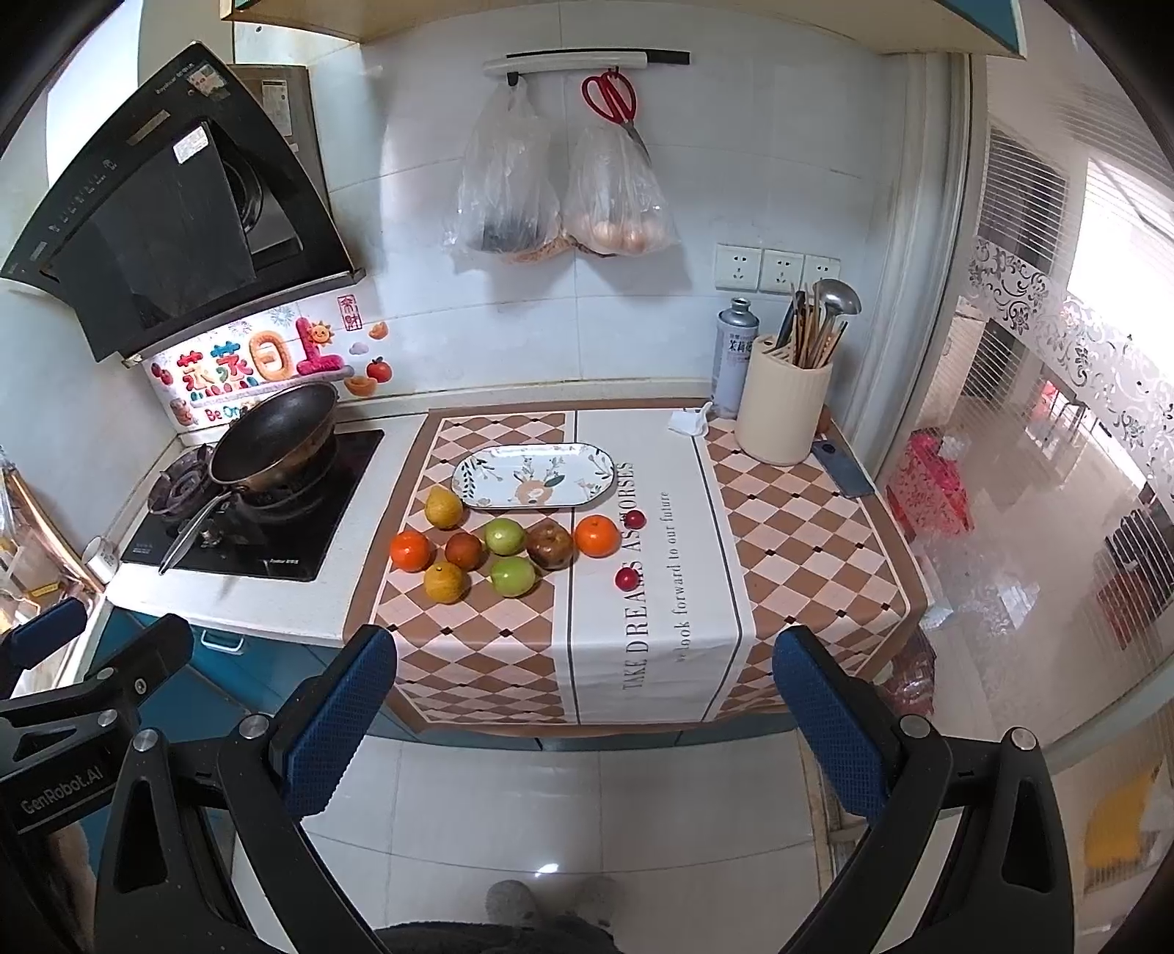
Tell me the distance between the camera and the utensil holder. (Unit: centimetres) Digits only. 70.5
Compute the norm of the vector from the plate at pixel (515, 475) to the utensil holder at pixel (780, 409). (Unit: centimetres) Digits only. 47.3
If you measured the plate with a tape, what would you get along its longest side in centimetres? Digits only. 28.0
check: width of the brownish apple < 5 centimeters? No
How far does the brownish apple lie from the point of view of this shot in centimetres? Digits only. 62.1
